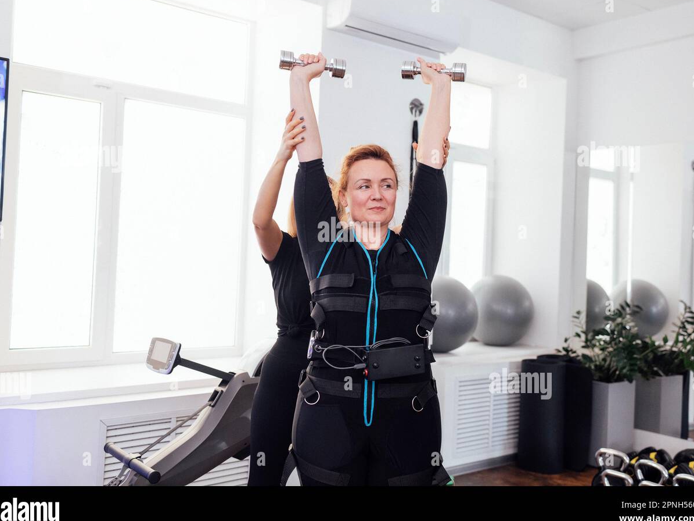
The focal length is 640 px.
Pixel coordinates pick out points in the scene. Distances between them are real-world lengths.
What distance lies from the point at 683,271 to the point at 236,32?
9.83ft

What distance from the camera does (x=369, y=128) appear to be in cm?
348

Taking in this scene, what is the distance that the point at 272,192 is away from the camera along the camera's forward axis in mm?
1658

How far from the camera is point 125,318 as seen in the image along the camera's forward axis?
3267 millimetres

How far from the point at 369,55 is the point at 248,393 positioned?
209cm

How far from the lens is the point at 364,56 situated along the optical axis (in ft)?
11.3

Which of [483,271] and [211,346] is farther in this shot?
[483,271]

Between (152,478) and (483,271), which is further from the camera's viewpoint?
(483,271)

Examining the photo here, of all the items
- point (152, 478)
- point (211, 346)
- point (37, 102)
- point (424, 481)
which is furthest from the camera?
point (211, 346)

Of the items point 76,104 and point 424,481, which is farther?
point 76,104

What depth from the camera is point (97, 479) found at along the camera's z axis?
253 centimetres

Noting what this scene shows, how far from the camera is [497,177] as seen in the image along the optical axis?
4871mm

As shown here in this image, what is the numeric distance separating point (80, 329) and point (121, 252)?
43 cm

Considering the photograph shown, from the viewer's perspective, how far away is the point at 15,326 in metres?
2.94

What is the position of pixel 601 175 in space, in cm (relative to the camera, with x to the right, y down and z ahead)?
(176, -58, 441)

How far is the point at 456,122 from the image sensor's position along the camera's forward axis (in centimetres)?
463

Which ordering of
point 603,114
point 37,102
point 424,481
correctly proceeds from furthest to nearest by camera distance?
point 603,114 → point 37,102 → point 424,481

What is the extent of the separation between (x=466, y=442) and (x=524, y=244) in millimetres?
1563

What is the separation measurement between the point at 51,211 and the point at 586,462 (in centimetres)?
335

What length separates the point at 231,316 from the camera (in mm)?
3610

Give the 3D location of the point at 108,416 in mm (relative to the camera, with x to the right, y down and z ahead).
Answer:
(-962, 629, 2576)

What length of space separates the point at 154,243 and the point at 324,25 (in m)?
1.44

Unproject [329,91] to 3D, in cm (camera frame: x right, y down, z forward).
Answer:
(-9, -87, 329)
